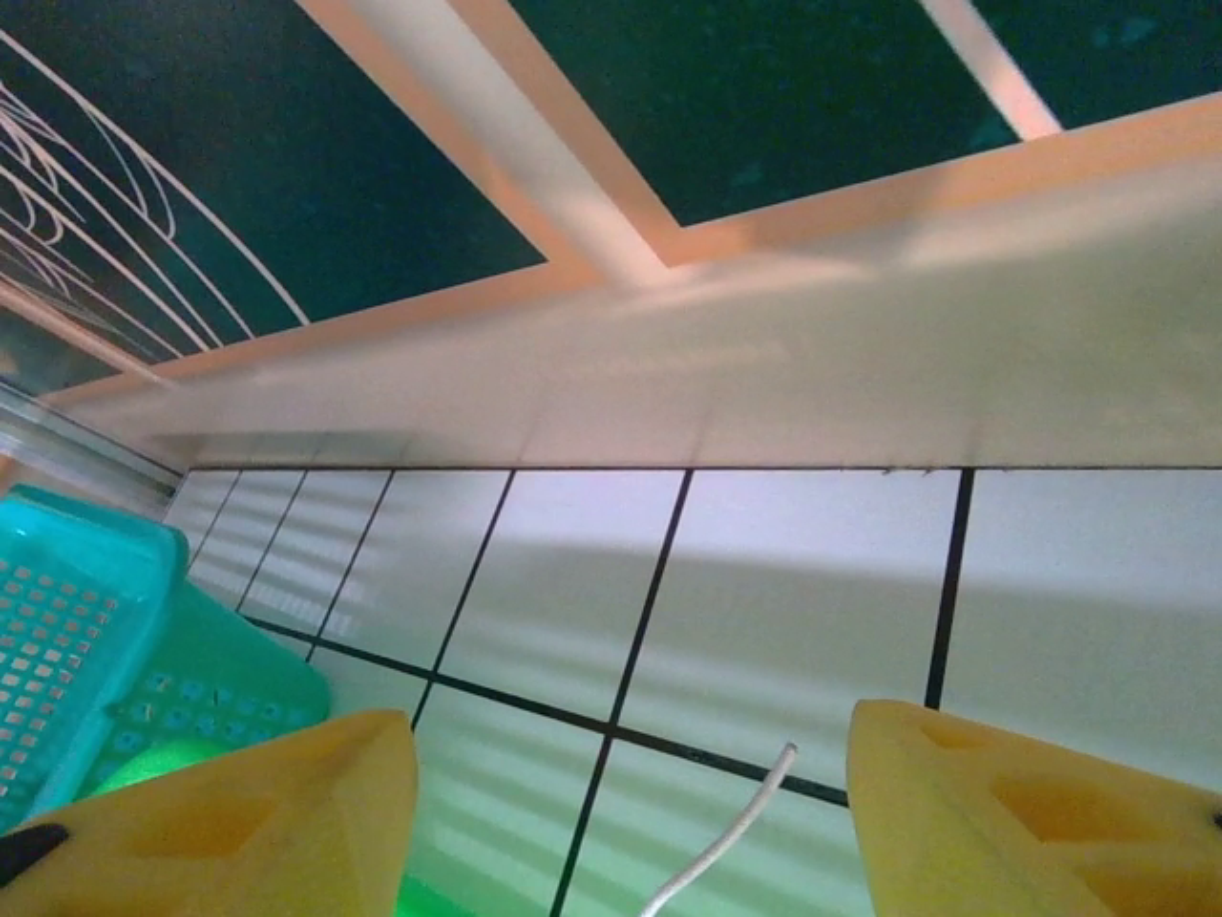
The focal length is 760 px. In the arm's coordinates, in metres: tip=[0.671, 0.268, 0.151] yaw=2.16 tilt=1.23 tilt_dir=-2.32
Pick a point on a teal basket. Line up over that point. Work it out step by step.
Teal basket: at (146, 686)
Where the gripper would land: (935, 902)
Offset right in the image ≈ -0.221 m
Offset up in the image ≈ 0.076 m
Image right, in the arm's axes = (cos(yaw), sin(yaw)) = (cos(2.16), sin(2.16)) = (-0.556, 0.831)
Image up, in the arm's axes = (-sin(yaw), cos(yaw)) = (-0.831, -0.556)
Move = offset right × image right + offset up × image up = -0.221 × (-0.556, 0.831) + 0.076 × (-0.831, -0.556) = (0.060, -0.226) m
Goal = tip + move = (0.671, 0.268) + (0.060, -0.226) = (0.731, 0.042) m
Distance to move = √(0.060² + (-0.226)²) = 0.234 m
Lined up before the move (within 0.02 m)? 0.234 ≥ 0.02, so no
